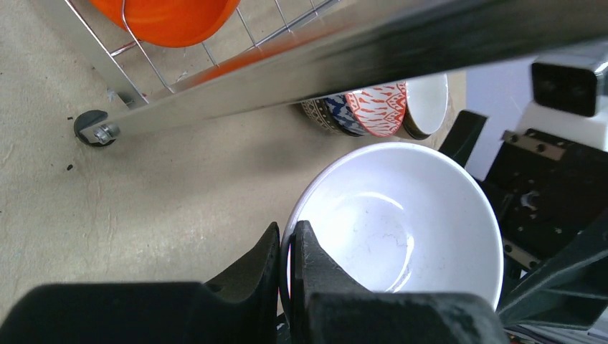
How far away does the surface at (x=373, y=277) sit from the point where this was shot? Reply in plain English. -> The surface at (x=373, y=277) is at a depth of 6.5 inches.
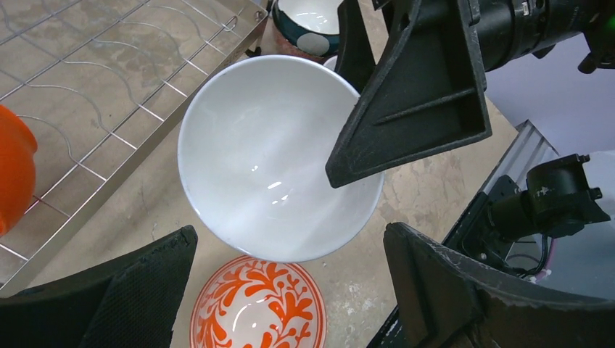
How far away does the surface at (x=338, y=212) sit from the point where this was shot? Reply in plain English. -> The surface at (x=338, y=212) is at a depth of 7.4 inches.
